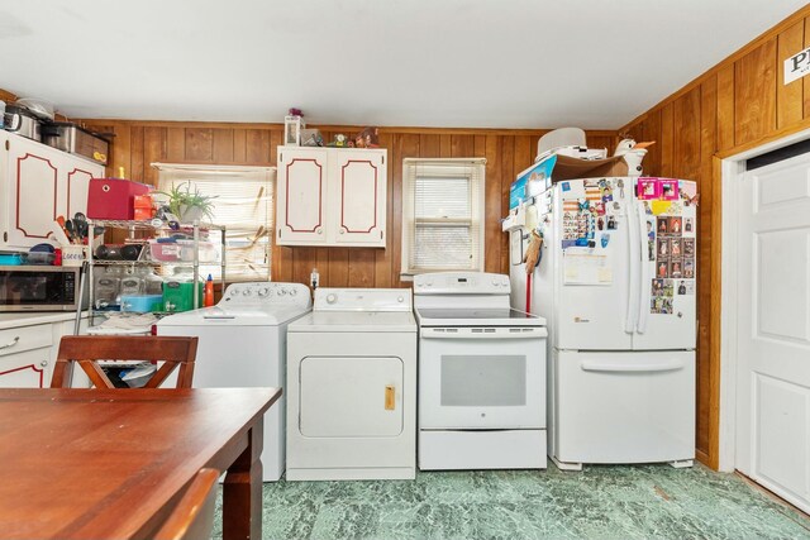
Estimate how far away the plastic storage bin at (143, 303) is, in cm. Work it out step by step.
Opposite edges: (120, 303), (162, 303)
True span ≈ 28.0 cm
Span in the image = 162 - 120 = 42 px
Focal length ≈ 360 px
Distance = focal length × true span / span in the image = 360 × 28.0 / 42 = 240.0 cm
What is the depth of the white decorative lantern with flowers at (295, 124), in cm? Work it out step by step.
Opposite edges: (294, 107), (294, 145)
True span ≈ 28.3 cm
Span in the image = 145 - 107 = 38 px
Distance = focal length × true span / span in the image = 360 × 28.3 / 38 = 268.1 cm
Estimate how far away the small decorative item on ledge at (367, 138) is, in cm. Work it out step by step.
Opposite edges: (354, 140), (378, 140)
True span ≈ 18.0 cm
Span in the image = 378 - 354 = 24 px
Distance = focal length × true span / span in the image = 360 × 18.0 / 24 = 270.0 cm
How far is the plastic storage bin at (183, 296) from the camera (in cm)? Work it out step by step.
Opposite edges: (162, 296), (203, 296)
True span ≈ 28.5 cm
Span in the image = 203 - 162 = 41 px
Distance = focal length × true span / span in the image = 360 × 28.5 / 41 = 250.2 cm
